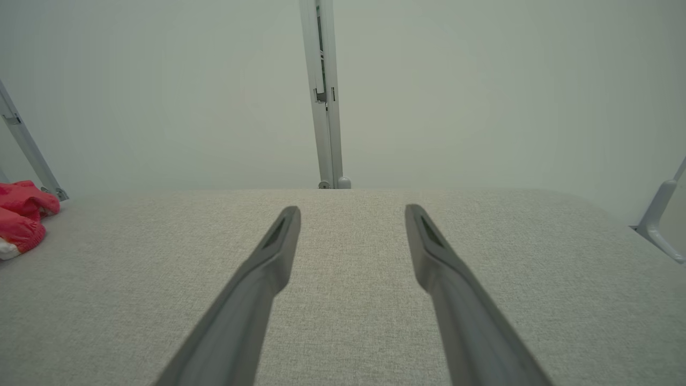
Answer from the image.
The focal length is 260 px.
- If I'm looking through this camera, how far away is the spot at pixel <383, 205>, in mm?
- 415 mm
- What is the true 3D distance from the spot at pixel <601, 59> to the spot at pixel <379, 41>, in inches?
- 20.2 in
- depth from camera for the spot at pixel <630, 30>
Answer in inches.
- 21.6 in
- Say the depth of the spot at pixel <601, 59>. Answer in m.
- 0.583 m
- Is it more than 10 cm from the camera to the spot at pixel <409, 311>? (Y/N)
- Y
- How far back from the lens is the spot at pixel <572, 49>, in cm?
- 58.3 cm
